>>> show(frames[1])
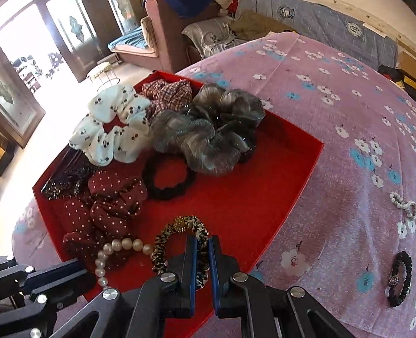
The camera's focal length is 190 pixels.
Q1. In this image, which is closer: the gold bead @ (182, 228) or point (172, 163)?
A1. gold bead @ (182, 228)

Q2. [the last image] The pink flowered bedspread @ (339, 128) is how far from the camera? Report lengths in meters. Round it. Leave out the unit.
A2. 0.20

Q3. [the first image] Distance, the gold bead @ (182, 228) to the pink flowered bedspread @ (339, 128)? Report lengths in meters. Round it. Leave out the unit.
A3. 0.23

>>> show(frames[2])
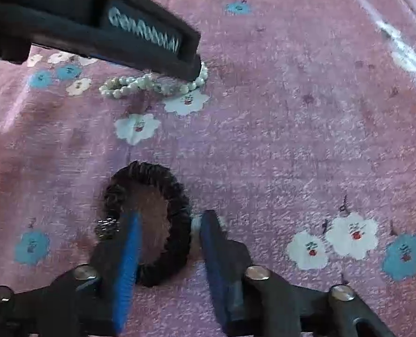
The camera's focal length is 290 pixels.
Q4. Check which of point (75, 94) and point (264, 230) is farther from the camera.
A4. point (75, 94)

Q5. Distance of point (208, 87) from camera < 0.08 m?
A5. no

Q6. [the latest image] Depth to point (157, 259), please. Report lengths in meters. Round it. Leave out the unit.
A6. 0.12

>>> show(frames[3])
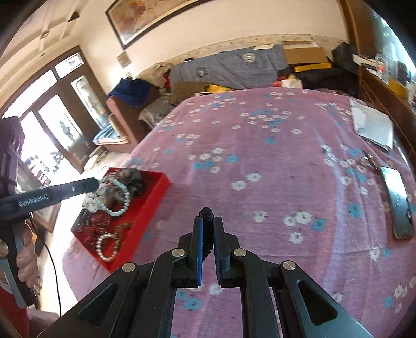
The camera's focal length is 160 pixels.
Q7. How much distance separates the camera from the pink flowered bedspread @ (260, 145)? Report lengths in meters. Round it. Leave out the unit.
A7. 0.34

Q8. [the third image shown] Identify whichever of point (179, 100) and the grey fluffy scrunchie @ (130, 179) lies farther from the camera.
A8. point (179, 100)

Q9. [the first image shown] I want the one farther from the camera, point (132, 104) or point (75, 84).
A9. point (75, 84)

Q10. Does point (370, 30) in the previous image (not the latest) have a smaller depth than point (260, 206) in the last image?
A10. yes

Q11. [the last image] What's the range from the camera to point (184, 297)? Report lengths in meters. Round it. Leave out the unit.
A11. 0.19

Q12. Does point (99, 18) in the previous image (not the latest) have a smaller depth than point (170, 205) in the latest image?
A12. yes

